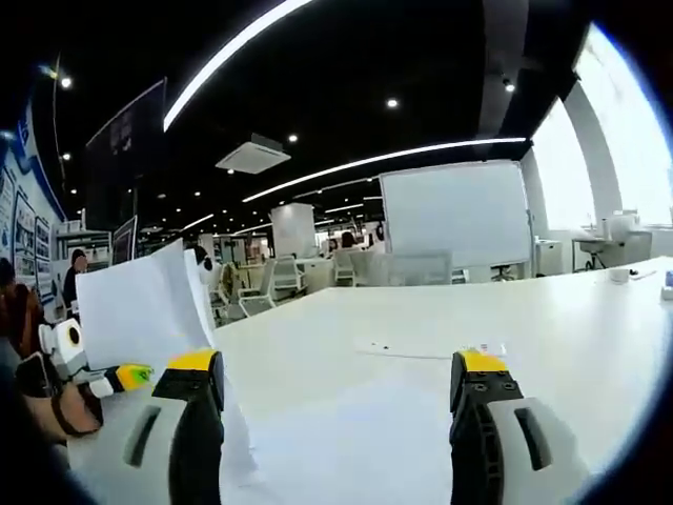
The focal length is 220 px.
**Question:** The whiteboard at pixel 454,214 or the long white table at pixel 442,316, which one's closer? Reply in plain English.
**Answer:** When the long white table at pixel 442,316 and the whiteboard at pixel 454,214 are compared by distance to the camera, the closer is the long white table.

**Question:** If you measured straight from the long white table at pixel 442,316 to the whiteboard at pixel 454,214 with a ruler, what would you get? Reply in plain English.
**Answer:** Straight-line distance, the long white table at pixel 442,316 to the whiteboard at pixel 454,214: 78 cm.

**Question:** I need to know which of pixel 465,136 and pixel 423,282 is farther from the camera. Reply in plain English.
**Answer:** Of pixel 465,136 and pixel 423,282, the more distant from the viewpoint is pixel 465,136.

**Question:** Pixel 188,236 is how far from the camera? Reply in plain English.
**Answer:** From where the picture was taken, pixel 188,236 is about 467 cm away.

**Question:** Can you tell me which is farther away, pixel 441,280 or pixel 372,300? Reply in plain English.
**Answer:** Comparing pixel 441,280 with pixel 372,300, the object at greater depth is pixel 441,280.

